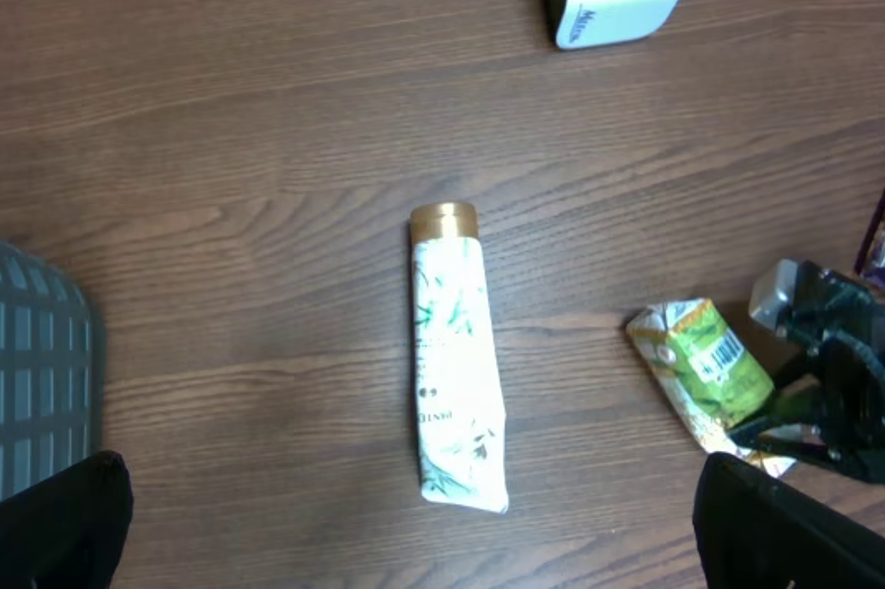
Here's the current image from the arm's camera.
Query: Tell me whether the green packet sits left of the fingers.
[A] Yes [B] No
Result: B
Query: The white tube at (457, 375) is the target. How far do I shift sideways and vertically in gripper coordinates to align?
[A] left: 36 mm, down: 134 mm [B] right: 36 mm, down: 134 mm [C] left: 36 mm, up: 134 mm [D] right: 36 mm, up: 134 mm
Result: B
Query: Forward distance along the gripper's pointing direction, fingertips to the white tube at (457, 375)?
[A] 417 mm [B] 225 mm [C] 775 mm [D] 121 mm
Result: B
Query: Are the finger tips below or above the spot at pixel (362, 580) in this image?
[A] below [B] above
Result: B
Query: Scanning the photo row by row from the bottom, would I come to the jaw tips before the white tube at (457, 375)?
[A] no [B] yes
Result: B
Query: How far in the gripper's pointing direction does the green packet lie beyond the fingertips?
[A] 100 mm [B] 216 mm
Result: B
